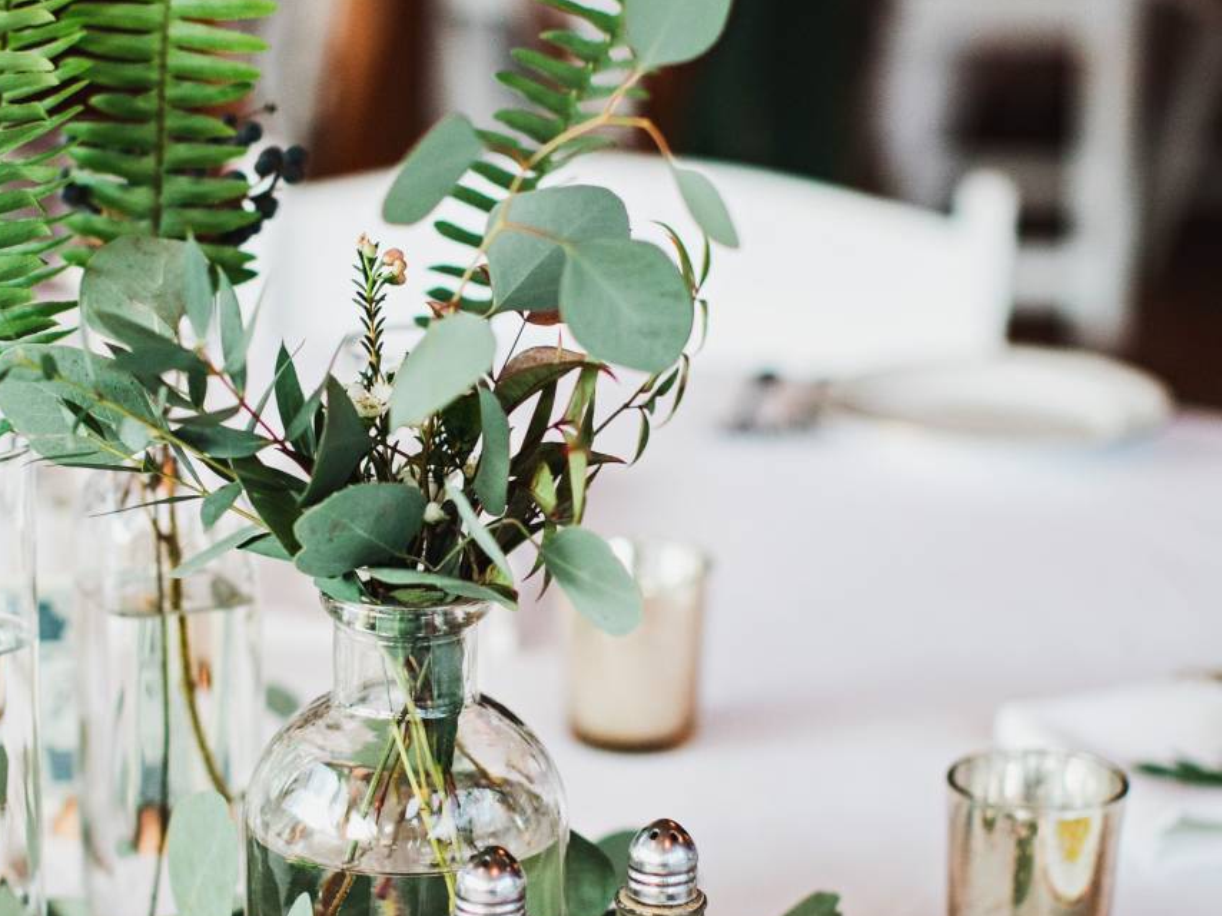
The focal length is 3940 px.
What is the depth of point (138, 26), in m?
1.118
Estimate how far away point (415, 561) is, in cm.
104.8
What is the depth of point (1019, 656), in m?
1.544
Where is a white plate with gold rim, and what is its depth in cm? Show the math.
Position in the image: (1015, 400)
Edge pixels: (829, 395), (1171, 402)
Apparent size = √((1171 - 829)² + (402 - 395)²) = 342 px
True size ≈ 16.4 cm
Depth = focal length · true size / apparent size = 3940 · 16.4 / 342 = 188.9 cm
